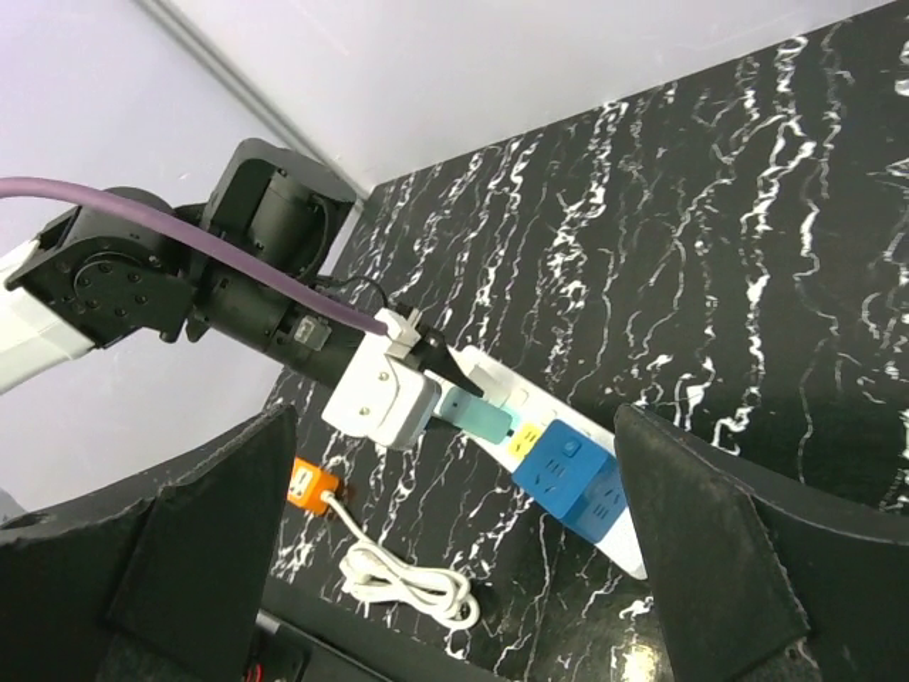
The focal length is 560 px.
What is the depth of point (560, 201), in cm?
71.3
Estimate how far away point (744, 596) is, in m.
0.081
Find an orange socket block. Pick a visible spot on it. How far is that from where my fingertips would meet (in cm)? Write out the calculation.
Where the fingertips would meet: at (453, 419), depth ≈ 14.9 cm
Orange socket block: at (310, 482), depth ≈ 67.0 cm
Forward = object depth − fingertip depth = 67.0 − 14.9 = 52.1 cm
Right of the fingertips ≈ -17.9 cm
Down from the fingertips ≈ 14.4 cm
Distance = √(forward² + right² + down²) = √(52.1² + (-17.9)² + 14.4²) = 56.9 cm
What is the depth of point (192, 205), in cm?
34.1
